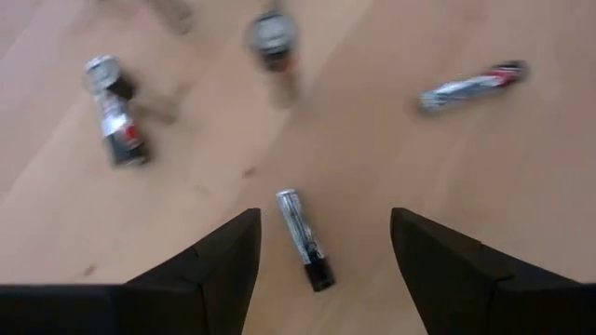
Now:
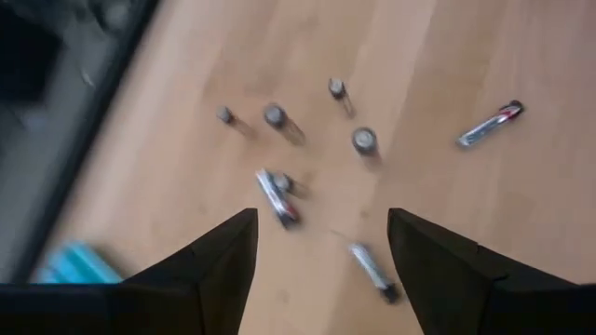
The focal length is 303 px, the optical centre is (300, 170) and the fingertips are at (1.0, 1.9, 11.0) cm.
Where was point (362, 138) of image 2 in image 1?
[275, 30]
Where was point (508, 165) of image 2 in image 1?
[476, 151]
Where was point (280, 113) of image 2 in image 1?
out of view
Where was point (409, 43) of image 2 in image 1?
out of view
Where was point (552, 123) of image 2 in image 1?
[550, 108]
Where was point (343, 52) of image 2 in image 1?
out of view
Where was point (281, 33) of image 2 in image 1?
out of view
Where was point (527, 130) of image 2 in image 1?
[516, 109]
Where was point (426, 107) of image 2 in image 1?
[392, 34]
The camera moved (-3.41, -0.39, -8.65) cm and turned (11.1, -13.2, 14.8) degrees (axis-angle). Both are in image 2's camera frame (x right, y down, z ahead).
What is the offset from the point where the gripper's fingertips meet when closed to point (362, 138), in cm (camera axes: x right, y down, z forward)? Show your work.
Match in image 1: (275, 30)
Lens distortion: small
Corrected for the turn = (275, 30) rotated by (-11.1, 13.2, -14.8) degrees = (318, 98)
Parallax in x = 318 − 362 = -44 px
Pixels from centre = 318 − 300 = 18 px
Depth = (focal length × move right − pixels from centre × move ahead) / parallax = (303 × (-3.41) − 18 × (-8.65)) / (-44) = (-1033.23 − (-155.7)) / (-44) = -877.53 / (-44) = 19.9 cm
Right of the camera = (x − centre x) × depth / focal length = (362 − 300) × 19.9 / 303 = 4.1 cm
Down from the camera = (y − centre y) × depth / focal length = (138 − 170) × 19.9 / 303 = -2.1 cm
From the fingertips = (right, down, depth) − fingertips = (4.1, -2.1, 19.9) − (1.0, 1.9, 11.0) = (3.1, -4.0, 8.9) cm
Would the fingertips close on that exact spot? no
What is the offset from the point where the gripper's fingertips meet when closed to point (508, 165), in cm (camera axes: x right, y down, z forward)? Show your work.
Match in image 1: (476, 151)
Lens distortion: small
Corrected for the turn = (476, 151) rotated by (-11.1, 13.2, -14.8) degrees = (578, 149)
Parallax in x = 578 − 508 = 70 px
Pixels from centre = 578 − 300 = 278 px
Depth = (focal length × move right − pixels from centre × move ahead) / parallax = (303 × (-3.41) − 278 × (-8.65)) / 70 = (-1033.23 − (-2404.7)) / 70 = 1371.47 / 70 = 19.6 cm
Right of the camera ≈ 13.7 cm
Down from the camera ≈ -0.4 cm
From the fingertips = (right, down, depth) − fingertips = (13.7, -0.4, 19.6) − (1.0, 1.9, 11.0) = (12.7, -2.3, 8.6) cm
Would the fingertips close on that exact spot? no
